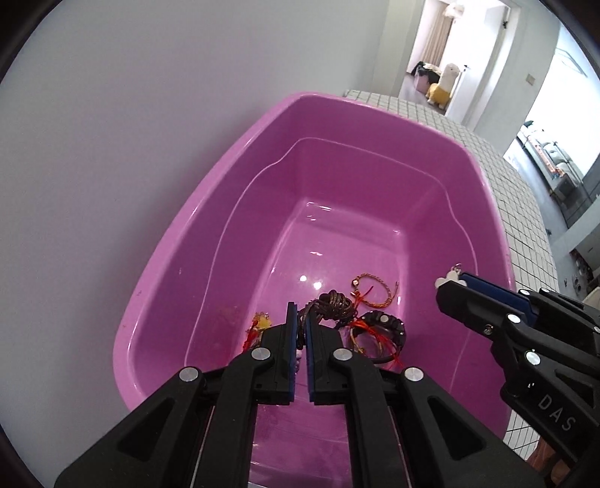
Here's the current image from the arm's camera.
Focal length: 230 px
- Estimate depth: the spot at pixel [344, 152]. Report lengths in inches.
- about 11.4 inches
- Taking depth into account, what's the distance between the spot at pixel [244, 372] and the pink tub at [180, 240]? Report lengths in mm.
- about 91 millimetres
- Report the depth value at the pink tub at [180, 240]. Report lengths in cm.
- about 12.3 centimetres
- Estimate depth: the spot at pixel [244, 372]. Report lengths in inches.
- about 2.6 inches
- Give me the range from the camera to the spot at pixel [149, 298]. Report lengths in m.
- about 0.103 metres
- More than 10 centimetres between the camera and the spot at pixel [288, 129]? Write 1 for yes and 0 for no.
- 1
